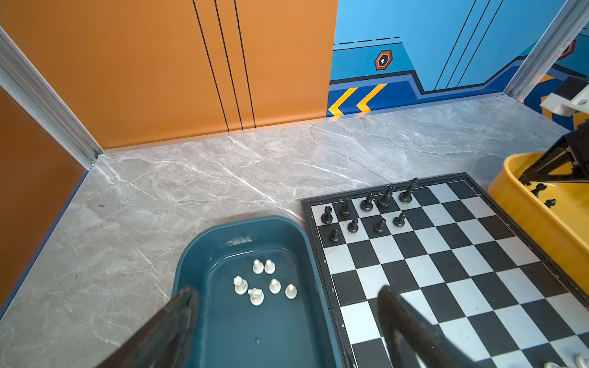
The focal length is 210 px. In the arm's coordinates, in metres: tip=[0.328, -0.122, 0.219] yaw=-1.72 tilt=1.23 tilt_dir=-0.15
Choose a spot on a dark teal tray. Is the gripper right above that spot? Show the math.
Dark teal tray: at (191, 254)
Spot straight below the gripper: (287, 355)
Error right in the picture ≈ -0.123 m
Error up in the picture ≈ 0.093 m
Picture right, in the arm's axes = (cos(yaw), sin(yaw)) = (cos(-1.72), sin(-1.72)) = (-0.149, -0.989)
Picture up, in the arm's axes = (-sin(yaw), cos(yaw)) = (0.989, -0.149)
Move = error right * picture right + error up * picture up = -0.123 * (-0.149, -0.989) + 0.093 * (0.989, -0.149) = (0.110, 0.108) m
New position = tip + move = (0.328, -0.122) + (0.110, 0.108) = (0.438, -0.014) m
Length of the move = sqrt(0.110^2 + 0.108^2) = 0.154 m
Lined up (within 0.02 m)? 0.154 >= 0.02, so no
